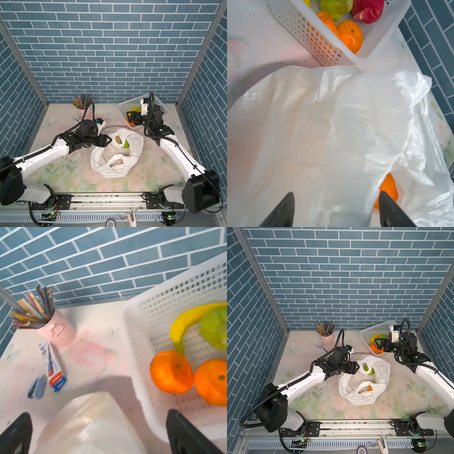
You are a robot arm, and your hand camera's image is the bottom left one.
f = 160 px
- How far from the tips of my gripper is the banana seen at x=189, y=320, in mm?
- I estimate 346 mm.
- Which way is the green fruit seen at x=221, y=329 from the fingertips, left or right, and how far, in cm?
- Close to 23.1 cm right.
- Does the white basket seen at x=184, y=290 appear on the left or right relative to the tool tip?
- Right.
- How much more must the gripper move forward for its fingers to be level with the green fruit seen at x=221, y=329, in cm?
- The green fruit seen at x=221, y=329 is 19.7 cm ahead.
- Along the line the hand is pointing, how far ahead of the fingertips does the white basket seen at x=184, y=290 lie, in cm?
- About 27.8 cm along the axis.
